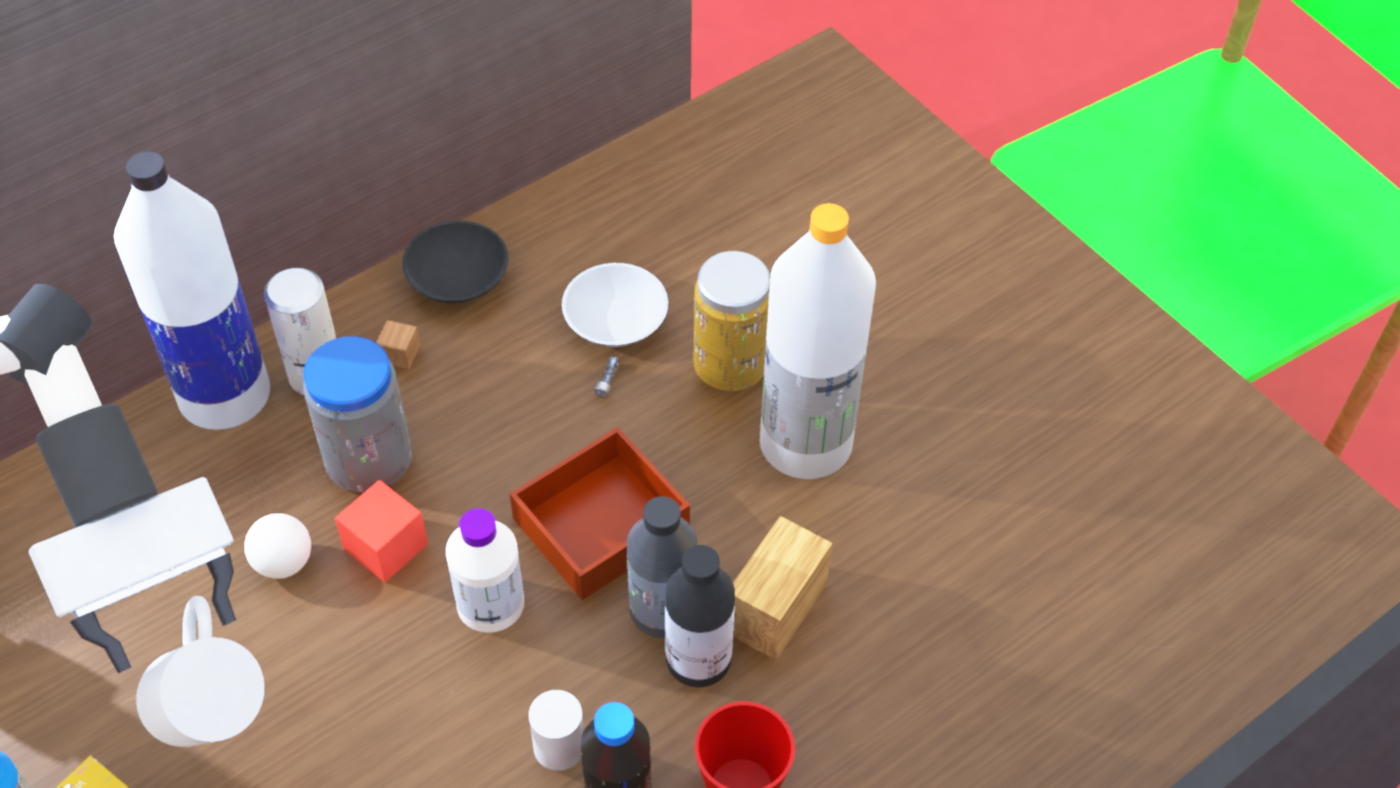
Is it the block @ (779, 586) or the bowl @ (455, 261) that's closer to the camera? the block
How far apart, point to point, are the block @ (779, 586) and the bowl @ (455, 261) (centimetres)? 53cm
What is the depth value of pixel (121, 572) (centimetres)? 130cm
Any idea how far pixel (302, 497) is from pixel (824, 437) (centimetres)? 48cm
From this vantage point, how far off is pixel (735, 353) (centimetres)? 163cm
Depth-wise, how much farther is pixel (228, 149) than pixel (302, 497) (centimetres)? 32cm
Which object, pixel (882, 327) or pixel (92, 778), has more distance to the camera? pixel (882, 327)
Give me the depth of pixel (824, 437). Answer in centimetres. 157cm
